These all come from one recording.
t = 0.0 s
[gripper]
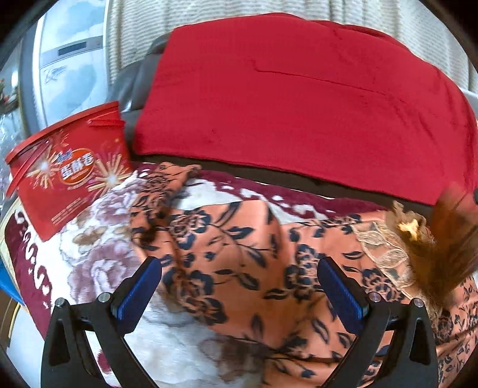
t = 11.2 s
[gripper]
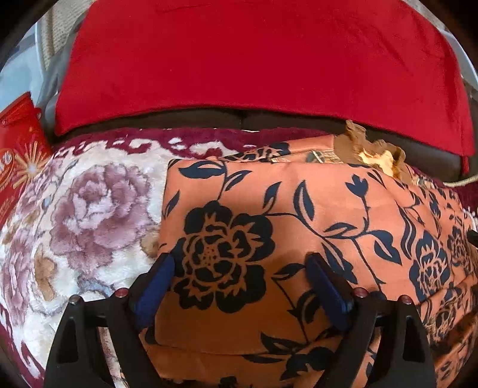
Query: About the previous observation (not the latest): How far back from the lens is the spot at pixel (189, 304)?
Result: Approx. 0.133 m
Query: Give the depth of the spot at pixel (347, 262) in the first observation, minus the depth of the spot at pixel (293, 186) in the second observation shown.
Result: 0.074 m
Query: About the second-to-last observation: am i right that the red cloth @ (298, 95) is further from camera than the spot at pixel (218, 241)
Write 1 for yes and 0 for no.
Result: 1
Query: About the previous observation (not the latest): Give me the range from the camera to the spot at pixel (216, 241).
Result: Approx. 0.210 m
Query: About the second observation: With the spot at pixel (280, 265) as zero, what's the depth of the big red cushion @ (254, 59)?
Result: Approx. 0.123 m
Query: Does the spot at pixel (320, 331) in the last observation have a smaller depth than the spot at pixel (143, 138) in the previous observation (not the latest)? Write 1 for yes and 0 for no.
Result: 1
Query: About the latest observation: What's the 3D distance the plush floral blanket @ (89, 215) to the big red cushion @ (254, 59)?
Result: Approx. 0.314 m
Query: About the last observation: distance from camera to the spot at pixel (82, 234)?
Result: Approx. 0.130 m
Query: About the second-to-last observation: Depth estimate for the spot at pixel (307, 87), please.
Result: Approx. 0.340 m
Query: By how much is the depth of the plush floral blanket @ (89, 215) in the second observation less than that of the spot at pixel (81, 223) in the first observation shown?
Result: 0.104 m
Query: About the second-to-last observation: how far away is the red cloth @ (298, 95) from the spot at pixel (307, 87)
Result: Approx. 0.035 m
